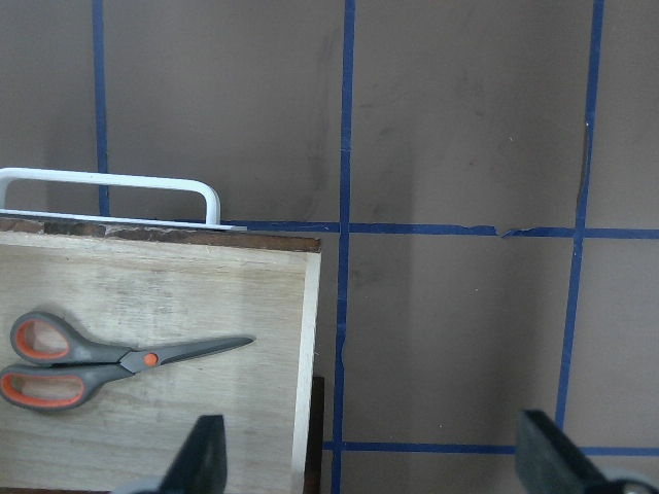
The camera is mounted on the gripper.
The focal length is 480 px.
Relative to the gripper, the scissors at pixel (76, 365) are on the left.
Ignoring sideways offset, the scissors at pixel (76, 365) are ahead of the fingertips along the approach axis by 8.0in.
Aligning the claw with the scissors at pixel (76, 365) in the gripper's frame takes 8.2in left and 2.1in down.
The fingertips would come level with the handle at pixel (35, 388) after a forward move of 8.0in.
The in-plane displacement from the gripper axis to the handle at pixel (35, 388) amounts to 9.5in left and 2.8in down.
